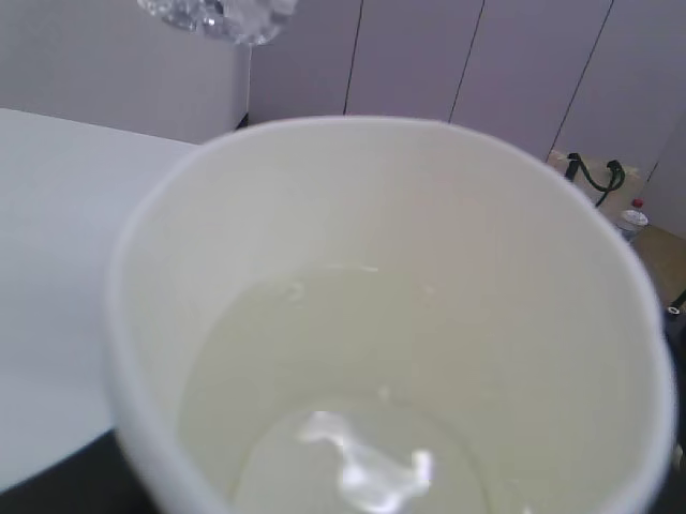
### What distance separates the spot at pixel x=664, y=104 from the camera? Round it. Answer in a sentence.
It's about 1.8 m away.

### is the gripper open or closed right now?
i can't tell, since the gripper's fingers aren't clearly visible here.

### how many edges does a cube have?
twelve edges

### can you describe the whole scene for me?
a big white cup fills most of the view, and light is reflecting off something shiny at the bottom of it. a clear, shiny object pokes in at the top left, over a pale surface. in the background there are light grey panels, and off to the right a beige item with black handles and a clear bottle with a red cap.

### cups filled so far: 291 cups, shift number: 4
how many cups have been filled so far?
291 cups have been filled so far.

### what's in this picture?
a close-up look into a white cup, with a pale surface and light panels behind it.

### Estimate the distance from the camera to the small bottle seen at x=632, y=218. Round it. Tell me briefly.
Depth: 1.9 m.

